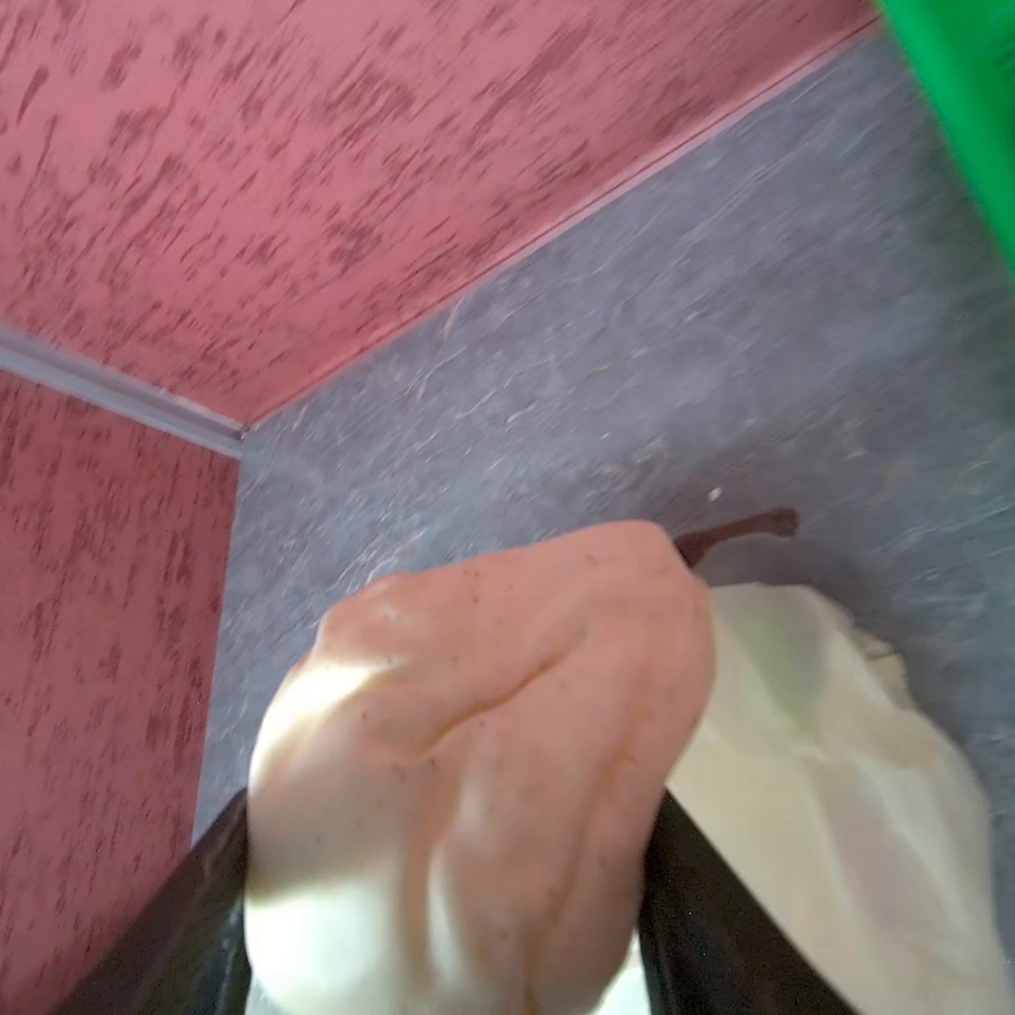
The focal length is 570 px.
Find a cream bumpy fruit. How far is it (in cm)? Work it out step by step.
Position in the image: (479, 724)
Edges: (251, 768), (672, 768)
Span in the image = 672 − 251 = 421 px
True span ≈ 6.3 cm
Distance = focal length × true span ÷ span in the image = 570 × 6.3 ÷ 421 = 8.5 cm
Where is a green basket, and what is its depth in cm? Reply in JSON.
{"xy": [1003, 72], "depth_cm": 33.1}
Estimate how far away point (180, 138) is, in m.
0.486
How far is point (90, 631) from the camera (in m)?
0.724
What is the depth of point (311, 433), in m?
0.762
